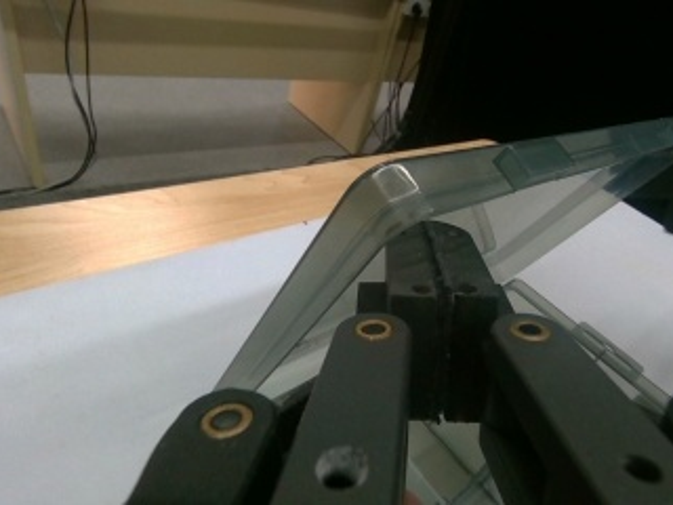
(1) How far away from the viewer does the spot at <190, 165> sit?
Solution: About 1.67 m
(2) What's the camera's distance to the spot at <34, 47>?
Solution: About 1.20 m
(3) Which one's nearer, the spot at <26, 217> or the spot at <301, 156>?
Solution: The spot at <26, 217>
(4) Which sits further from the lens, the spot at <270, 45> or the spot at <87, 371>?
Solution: The spot at <270, 45>
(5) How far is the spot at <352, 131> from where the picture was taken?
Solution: About 1.98 m
